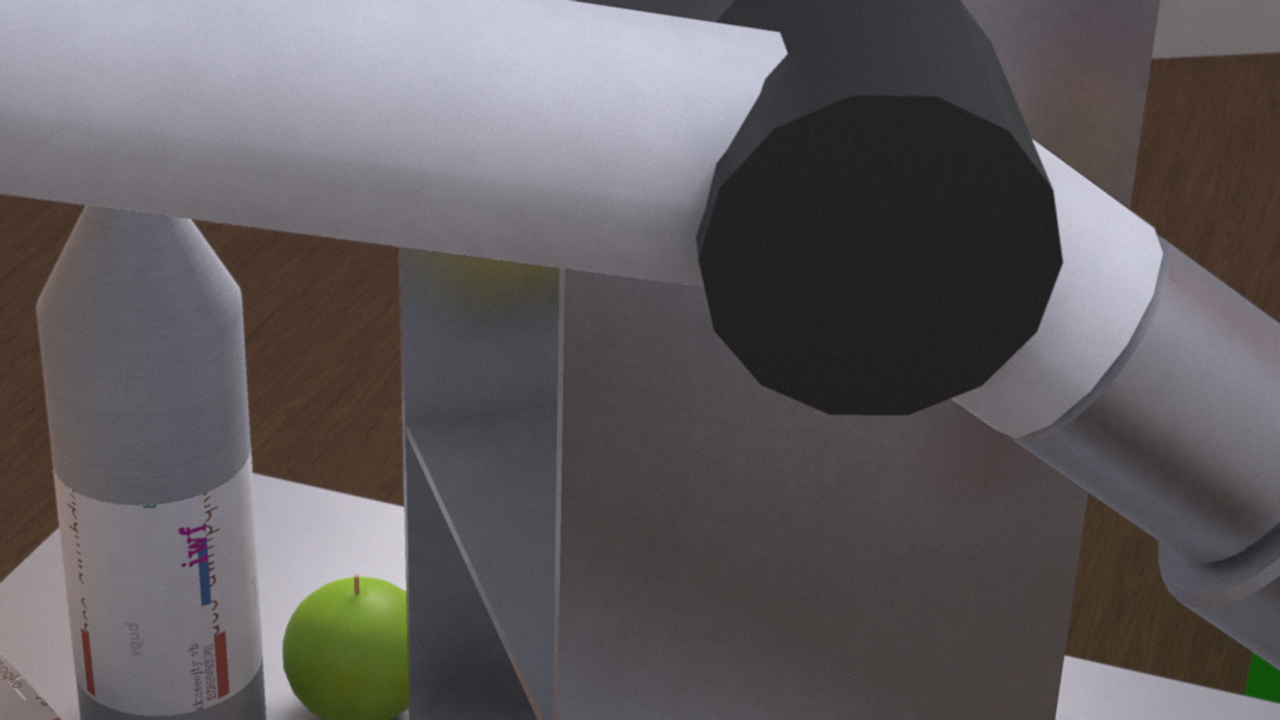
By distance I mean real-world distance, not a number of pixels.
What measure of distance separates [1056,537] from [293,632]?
44.1 centimetres

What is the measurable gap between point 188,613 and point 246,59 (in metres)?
0.573

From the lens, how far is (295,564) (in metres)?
1.265

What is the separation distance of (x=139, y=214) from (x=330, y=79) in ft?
1.569

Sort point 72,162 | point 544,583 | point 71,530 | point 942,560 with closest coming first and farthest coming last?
1. point 72,162
2. point 942,560
3. point 544,583
4. point 71,530

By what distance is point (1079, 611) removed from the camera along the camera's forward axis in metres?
2.584

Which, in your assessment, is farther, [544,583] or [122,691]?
[122,691]

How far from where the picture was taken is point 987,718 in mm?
848

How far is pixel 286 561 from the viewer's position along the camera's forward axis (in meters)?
1.267

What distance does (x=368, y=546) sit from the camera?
128.2cm

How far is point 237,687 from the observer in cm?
110.0

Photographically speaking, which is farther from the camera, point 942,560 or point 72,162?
point 942,560

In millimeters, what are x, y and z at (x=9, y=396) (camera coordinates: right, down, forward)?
(-781, 45, 2919)

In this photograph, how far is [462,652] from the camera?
3.418 ft

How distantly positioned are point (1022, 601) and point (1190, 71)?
129.92 inches

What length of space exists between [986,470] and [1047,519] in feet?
0.116

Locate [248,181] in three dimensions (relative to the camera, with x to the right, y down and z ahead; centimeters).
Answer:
(-9.0, -4.1, 54.0)

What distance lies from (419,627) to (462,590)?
0.025 m

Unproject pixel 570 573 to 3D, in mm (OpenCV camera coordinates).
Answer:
(-22, 69, 758)

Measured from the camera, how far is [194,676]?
1.079 meters

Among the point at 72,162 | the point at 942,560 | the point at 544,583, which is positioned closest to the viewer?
the point at 72,162

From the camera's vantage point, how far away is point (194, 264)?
3.298 ft

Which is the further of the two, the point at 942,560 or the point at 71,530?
the point at 71,530
